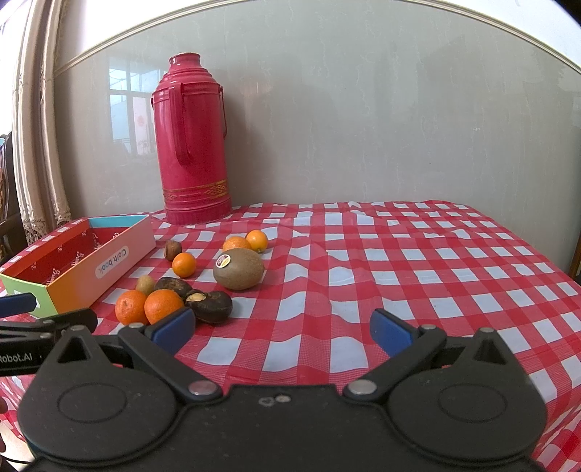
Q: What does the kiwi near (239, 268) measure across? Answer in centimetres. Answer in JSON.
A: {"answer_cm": 5.5}
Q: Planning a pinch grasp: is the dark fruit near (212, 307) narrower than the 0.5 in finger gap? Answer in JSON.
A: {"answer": false}
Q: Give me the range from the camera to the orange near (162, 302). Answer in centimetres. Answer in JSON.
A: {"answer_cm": 21.9}
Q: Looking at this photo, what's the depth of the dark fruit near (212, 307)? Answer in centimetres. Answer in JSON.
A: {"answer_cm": 23.4}
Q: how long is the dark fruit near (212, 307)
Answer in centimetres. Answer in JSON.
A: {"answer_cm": 4.1}
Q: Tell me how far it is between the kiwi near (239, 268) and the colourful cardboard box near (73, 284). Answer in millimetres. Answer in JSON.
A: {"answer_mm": 199}
